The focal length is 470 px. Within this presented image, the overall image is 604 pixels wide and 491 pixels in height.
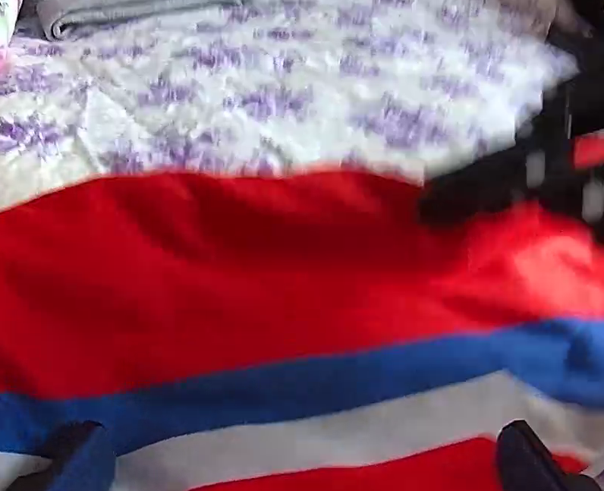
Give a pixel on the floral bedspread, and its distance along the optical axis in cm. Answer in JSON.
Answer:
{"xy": [233, 72], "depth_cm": 34.1}

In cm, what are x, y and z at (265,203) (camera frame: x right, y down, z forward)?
(-1.3, -1.5, 16.1)

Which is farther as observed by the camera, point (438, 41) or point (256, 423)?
point (438, 41)

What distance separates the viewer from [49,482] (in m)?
0.073

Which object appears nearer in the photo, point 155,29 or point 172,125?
point 172,125

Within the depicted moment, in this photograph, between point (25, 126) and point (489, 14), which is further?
point (489, 14)

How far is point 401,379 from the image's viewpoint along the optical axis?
14.4 centimetres

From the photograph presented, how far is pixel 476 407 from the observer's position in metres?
0.143

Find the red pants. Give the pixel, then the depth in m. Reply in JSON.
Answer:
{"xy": [233, 314], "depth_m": 0.143}

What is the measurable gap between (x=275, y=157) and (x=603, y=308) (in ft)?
0.617

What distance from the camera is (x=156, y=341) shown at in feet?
0.431

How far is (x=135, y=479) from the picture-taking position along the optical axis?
0.104m

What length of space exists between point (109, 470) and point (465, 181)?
142 millimetres

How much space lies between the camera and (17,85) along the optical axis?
0.283m

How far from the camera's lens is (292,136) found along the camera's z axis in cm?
27.8

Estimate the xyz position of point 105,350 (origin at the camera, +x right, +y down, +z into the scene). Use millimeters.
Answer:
(-58, 30, 126)

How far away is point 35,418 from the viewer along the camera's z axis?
106 mm

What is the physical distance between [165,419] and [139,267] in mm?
49

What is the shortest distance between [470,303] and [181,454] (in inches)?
4.74
